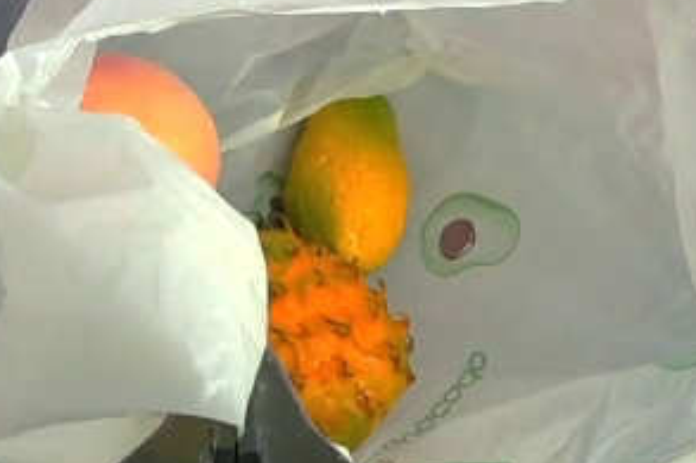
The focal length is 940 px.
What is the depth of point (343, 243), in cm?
46.0
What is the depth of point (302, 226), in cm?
47.7
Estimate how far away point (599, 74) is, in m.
0.37
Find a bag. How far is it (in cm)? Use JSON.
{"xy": [692, 105], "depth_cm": 30.9}
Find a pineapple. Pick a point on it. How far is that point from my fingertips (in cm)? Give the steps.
Where the fingertips would meet: pixel (238, 367), depth ≈ 14.9 cm
Pineapple: pixel (338, 340), depth ≈ 37.7 cm
Ahead = object depth - fingertip depth = 37.7 - 14.9 = 22.8 cm
Right of the fingertips ≈ 3.8 cm
Down from the fingertips ≈ 1.8 cm
Distance = sqrt(ahead^2 + right^2 + down^2) = sqrt(22.8^2 + 3.8^2 + 1.8^2) = 23.2 cm
